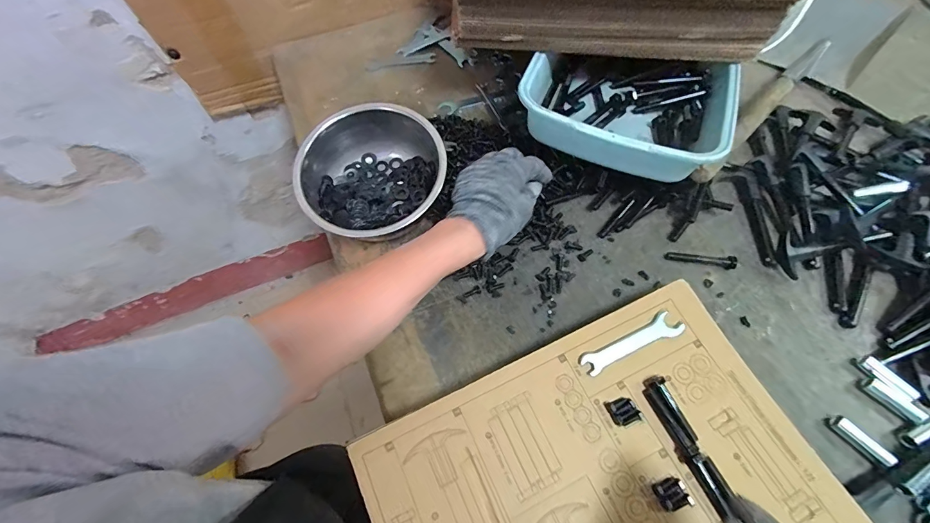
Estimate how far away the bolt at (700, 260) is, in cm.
46.3
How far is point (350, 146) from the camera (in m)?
0.431
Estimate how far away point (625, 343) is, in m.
0.391
